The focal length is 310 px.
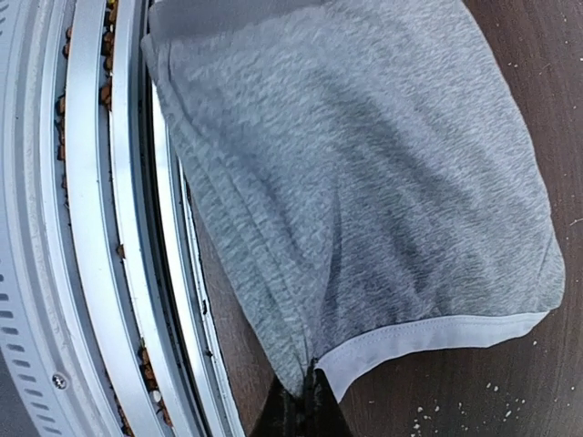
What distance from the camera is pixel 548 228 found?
140 mm

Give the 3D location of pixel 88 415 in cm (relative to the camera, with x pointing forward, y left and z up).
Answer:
(13.3, 12.8, -12.2)

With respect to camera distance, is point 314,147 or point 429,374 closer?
point 314,147

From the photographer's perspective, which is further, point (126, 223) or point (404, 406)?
point (404, 406)

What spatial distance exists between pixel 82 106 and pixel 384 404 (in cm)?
22.9

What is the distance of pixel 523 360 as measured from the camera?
15.8 centimetres

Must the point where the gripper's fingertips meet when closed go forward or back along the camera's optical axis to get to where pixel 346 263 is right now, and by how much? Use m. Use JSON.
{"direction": "forward", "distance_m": 0.032}

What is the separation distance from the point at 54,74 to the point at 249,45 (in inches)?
4.38

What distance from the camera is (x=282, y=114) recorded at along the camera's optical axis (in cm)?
12.0

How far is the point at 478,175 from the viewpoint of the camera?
13.1cm

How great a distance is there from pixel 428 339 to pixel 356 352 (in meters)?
0.041

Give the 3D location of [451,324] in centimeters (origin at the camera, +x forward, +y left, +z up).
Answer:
(13.8, -7.9, -5.5)

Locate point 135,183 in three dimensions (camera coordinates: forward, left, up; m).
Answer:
(0.131, 0.075, 0.016)

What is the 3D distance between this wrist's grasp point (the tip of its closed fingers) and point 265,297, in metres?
0.031

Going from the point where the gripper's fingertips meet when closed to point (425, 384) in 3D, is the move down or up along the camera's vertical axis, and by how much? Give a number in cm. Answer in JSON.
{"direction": "down", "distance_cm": 4.3}

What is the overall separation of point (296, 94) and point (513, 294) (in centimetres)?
15.4

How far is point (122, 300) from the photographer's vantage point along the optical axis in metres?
0.134

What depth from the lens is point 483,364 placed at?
15.4 centimetres

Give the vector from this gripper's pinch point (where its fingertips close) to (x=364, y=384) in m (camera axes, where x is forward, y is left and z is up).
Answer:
(0.055, -0.035, -0.036)

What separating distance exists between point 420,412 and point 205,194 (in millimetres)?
174

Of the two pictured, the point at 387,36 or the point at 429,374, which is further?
the point at 429,374

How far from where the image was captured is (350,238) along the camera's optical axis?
125 mm

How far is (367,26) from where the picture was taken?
122mm

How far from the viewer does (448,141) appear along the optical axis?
12.8cm

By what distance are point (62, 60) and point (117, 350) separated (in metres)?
0.162
